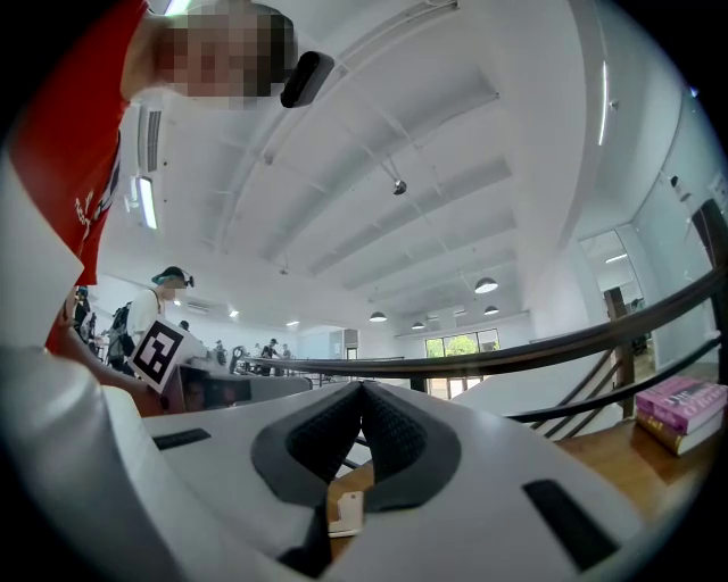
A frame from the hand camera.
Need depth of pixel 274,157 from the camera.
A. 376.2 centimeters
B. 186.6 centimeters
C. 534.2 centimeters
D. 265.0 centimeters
B. 186.6 centimeters
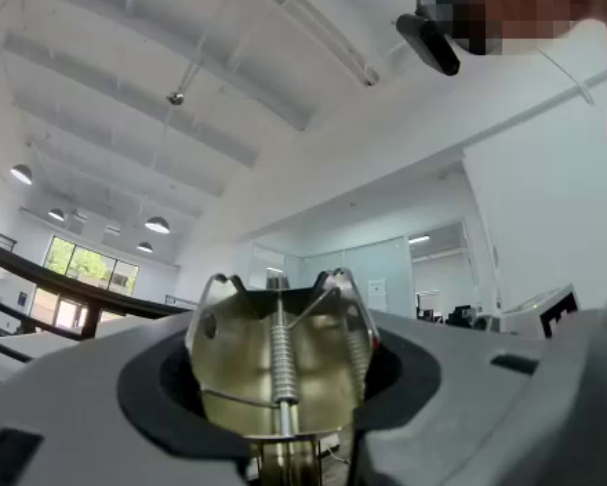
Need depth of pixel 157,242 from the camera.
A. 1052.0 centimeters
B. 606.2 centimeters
B. 606.2 centimeters
